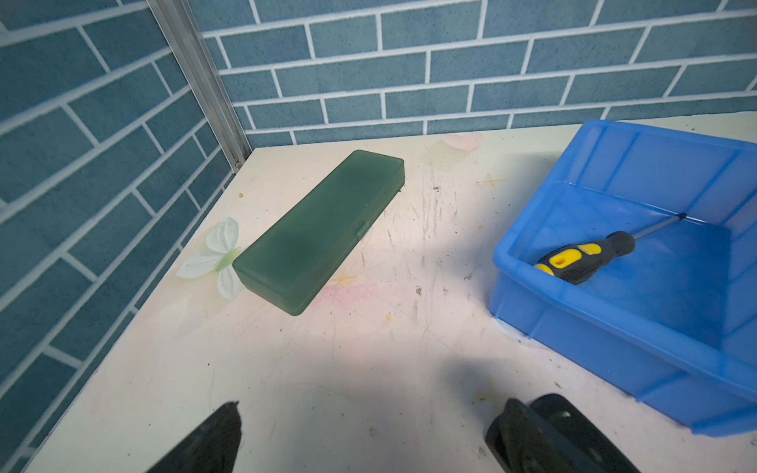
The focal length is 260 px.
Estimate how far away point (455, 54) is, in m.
0.339
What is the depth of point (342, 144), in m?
0.390
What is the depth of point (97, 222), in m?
0.260
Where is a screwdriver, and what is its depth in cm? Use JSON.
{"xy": [571, 263], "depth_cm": 18.0}
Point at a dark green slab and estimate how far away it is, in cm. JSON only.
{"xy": [290, 261], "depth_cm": 21.6}
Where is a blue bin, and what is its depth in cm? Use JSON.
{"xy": [682, 363], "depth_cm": 10.8}
